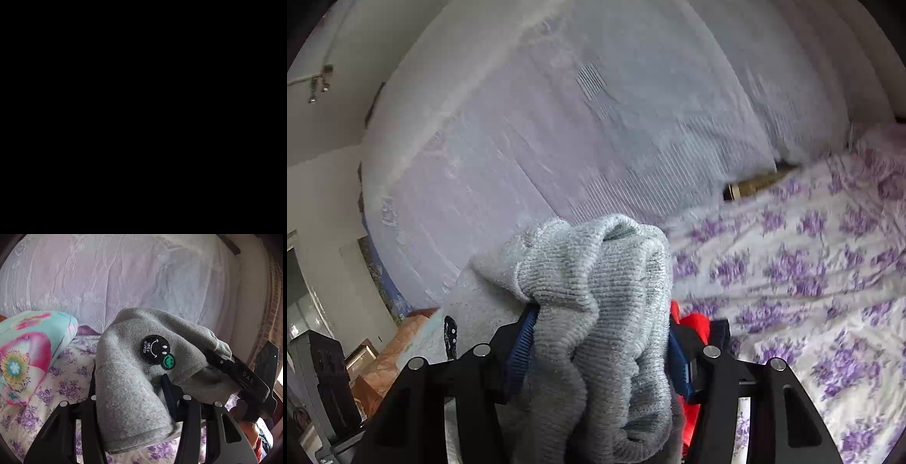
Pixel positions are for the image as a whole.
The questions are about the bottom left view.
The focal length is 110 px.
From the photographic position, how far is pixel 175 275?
1.333 ft

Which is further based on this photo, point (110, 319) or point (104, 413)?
point (110, 319)

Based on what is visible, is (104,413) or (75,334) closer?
(104,413)

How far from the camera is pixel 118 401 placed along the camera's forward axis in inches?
2.64

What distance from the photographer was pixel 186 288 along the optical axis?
432mm

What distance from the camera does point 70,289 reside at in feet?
1.154

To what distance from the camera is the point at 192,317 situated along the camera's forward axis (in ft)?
1.639

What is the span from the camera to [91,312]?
0.441 metres

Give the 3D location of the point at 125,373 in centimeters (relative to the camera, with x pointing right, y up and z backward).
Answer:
(-1.2, -1.9, -8.4)

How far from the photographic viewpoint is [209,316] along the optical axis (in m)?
0.531

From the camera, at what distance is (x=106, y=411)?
64 millimetres

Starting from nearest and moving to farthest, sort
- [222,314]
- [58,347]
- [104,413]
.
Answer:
[104,413]
[58,347]
[222,314]

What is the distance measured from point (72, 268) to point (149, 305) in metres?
0.405

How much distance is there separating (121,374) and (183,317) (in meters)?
0.496

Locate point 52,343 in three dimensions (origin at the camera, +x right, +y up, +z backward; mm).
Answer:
(-292, 22, -274)

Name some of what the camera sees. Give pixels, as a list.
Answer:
- grey pants (127, 390)

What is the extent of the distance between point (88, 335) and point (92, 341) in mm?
58

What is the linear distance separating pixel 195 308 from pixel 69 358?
61.5 cm
